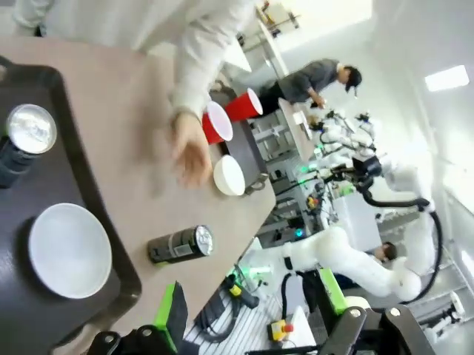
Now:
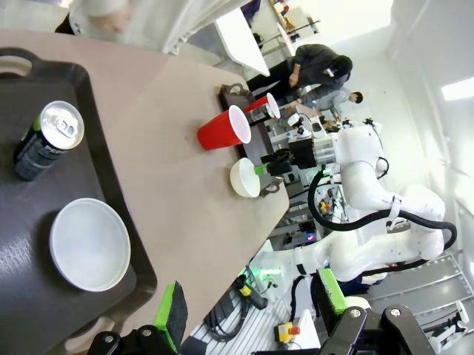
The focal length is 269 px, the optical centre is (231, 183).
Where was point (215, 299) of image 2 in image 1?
[204, 300]
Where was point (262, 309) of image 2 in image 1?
[254, 308]
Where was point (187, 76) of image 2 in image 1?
[165, 75]
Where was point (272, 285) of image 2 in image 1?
[262, 283]
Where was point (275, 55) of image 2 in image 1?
[256, 51]
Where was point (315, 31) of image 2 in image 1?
[296, 26]
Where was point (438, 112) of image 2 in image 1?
[423, 102]
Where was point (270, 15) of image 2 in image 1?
[251, 13]
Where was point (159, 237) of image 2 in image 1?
[142, 240]
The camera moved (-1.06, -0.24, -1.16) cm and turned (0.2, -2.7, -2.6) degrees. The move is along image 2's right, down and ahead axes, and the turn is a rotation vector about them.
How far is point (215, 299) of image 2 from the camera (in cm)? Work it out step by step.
Same point in image 1: (204, 300)
Lens distortion: too large to triangulate
Depth ~ 57.6 cm
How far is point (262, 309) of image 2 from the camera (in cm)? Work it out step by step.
Same point in image 1: (254, 308)
Lens distortion: too large to triangulate
Depth ~ 95.8 cm
